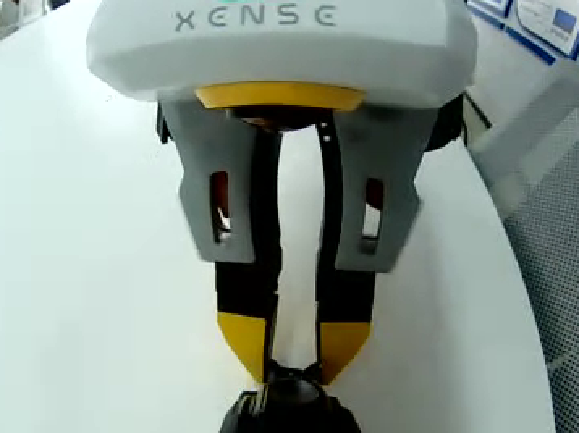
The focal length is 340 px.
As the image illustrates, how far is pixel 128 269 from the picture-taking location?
0.193 meters

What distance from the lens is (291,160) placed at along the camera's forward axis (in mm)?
274

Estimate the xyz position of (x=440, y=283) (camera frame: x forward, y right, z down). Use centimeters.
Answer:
(20.5, 9.8, 4.1)

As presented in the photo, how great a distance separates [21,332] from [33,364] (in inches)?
1.00

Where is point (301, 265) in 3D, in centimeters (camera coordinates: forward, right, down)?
(20.5, 0.7, 3.0)

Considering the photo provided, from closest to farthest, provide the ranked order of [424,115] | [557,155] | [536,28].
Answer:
[424,115]
[557,155]
[536,28]

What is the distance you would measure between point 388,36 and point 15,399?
0.734ft

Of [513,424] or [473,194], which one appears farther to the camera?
[473,194]

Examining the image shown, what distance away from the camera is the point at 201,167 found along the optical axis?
113 millimetres

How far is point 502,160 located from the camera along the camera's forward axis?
301 millimetres

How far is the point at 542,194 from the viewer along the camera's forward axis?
256 millimetres

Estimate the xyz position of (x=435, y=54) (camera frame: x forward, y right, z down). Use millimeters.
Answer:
(37, 18, -21)

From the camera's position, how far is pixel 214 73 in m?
0.047

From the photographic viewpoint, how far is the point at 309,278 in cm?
19.9

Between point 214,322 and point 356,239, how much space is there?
0.098m

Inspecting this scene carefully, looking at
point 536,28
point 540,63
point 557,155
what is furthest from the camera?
point 536,28

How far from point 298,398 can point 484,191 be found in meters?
0.267

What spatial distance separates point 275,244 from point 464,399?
13.7cm

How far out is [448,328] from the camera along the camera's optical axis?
0.182 metres

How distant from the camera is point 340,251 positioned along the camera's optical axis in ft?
0.394

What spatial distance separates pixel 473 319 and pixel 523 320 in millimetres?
46

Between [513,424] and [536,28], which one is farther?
[536,28]

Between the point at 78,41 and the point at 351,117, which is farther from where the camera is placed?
the point at 78,41
